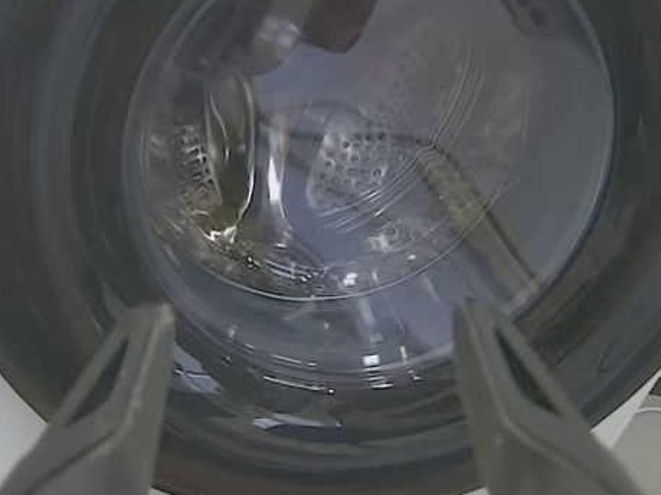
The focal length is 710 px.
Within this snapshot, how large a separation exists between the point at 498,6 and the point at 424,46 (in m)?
0.049

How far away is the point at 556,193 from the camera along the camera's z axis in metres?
0.472

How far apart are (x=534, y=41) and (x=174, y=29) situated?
211 millimetres

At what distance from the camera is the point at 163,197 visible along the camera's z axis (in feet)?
1.391

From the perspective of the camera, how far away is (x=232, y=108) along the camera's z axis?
0.420 metres

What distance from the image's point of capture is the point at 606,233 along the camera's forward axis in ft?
1.534

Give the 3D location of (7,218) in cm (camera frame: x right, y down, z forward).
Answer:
(-17.4, -1.6, 37.5)

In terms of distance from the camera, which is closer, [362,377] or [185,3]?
[185,3]

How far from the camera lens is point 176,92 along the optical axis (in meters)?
0.395

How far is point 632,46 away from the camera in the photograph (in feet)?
1.328

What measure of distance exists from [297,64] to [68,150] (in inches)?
5.57

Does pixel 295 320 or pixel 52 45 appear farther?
pixel 295 320

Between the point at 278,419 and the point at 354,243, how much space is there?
0.130 meters

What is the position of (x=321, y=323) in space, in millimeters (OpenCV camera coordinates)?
(-7, 52, 490)

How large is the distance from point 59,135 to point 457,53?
0.780 feet

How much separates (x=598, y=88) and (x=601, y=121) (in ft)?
0.073

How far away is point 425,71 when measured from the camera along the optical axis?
436 mm

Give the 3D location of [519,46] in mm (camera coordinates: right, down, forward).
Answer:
(114, -122, 424)

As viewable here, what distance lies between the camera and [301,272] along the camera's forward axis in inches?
19.03

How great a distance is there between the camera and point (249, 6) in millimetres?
379
